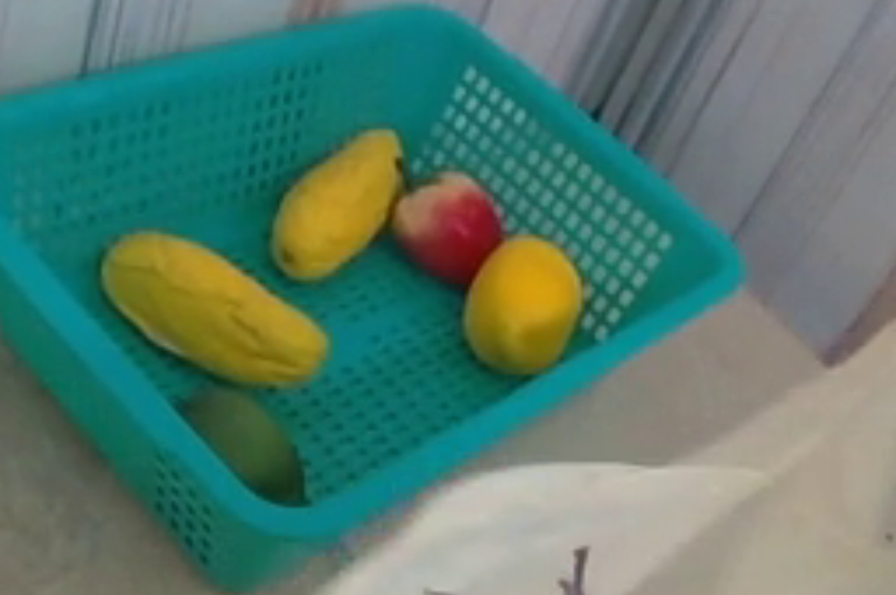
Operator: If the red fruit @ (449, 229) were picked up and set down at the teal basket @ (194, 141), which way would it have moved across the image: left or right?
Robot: left
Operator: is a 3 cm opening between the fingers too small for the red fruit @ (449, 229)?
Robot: yep
